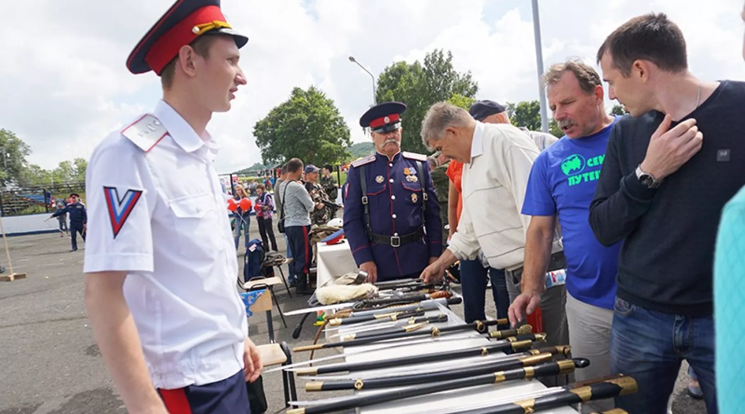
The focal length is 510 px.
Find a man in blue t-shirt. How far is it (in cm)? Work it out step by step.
Position in the image: (572, 208)
Edge pixels: (570, 60), (579, 380)
Apparent size = √((579 − 570)² + (380 − 60)²) = 320 px
True size ≈ 117.7 cm
Distance from the camera = focal length × true size ÷ apparent size = 510 × 117.7 ÷ 320 = 187.6 cm
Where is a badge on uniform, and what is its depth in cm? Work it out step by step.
Position in the image: (120, 206)
Edge pixels: (114, 237), (126, 190)
Apparent size = √((126 − 114)² + (237 − 190)²) = 49 px
True size ≈ 10.3 cm
Distance from the camera = focal length × true size ÷ apparent size = 510 × 10.3 ÷ 49 = 107.2 cm
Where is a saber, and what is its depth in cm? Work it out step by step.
Position in the image: (441, 363)
Edge pixels: (296, 372), (566, 350)
Apparent size = √((566 − 296)² + (372 − 350)²) = 271 px
True size ≈ 82.3 cm
Distance from the camera = focal length × true size ÷ apparent size = 510 × 82.3 ÷ 271 = 154.9 cm
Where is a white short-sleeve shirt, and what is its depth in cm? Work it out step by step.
Position in the image: (168, 246)
Edge pixels: (137, 121), (202, 384)
Apparent size = √((202 − 137)² + (384 − 121)²) = 271 px
True size ≈ 62.0 cm
Distance from the camera = focal length × true size ÷ apparent size = 510 × 62.0 ÷ 271 = 116.7 cm
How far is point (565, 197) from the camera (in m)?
1.85
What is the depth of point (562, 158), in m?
1.89
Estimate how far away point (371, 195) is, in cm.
308.6
